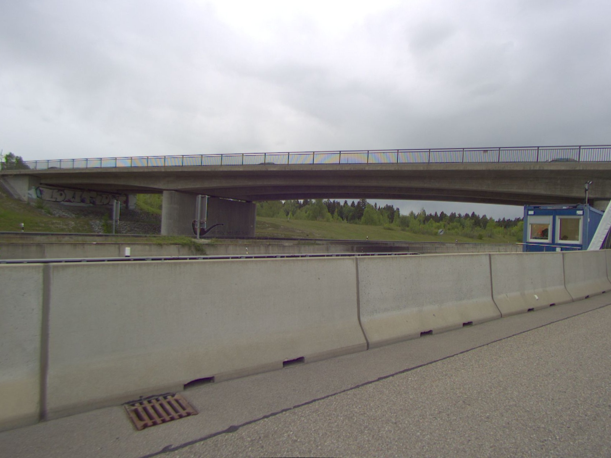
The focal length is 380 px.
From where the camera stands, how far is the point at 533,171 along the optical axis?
2829cm

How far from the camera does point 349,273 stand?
5003 millimetres

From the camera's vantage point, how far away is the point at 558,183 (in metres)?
28.7

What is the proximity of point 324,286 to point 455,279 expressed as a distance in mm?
2867

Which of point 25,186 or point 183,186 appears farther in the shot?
point 25,186

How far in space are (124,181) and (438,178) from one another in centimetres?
3628

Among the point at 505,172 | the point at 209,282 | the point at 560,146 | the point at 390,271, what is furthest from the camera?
the point at 505,172

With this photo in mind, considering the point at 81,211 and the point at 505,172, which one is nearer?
the point at 505,172

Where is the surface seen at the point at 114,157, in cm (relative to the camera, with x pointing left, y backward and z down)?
(2246, -4395, -803)

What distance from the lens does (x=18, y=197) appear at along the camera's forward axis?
5113 centimetres

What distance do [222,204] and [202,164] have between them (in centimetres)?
916

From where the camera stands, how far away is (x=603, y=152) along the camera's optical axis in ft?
85.8

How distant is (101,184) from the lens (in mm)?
55008

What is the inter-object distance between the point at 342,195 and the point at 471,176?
56.9 ft

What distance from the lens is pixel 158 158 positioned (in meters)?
41.3

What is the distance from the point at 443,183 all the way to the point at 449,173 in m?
1.15

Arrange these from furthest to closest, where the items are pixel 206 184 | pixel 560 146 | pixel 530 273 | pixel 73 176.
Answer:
pixel 73 176
pixel 206 184
pixel 560 146
pixel 530 273

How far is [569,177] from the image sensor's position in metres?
28.5

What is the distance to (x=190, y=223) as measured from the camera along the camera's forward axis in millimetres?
44451

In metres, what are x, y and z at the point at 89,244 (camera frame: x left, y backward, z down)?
(11.30, -19.59, 0.79)

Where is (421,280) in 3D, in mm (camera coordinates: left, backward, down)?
(-1799, -5887, 774)

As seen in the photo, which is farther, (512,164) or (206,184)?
(206,184)

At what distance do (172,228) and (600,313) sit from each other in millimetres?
41194
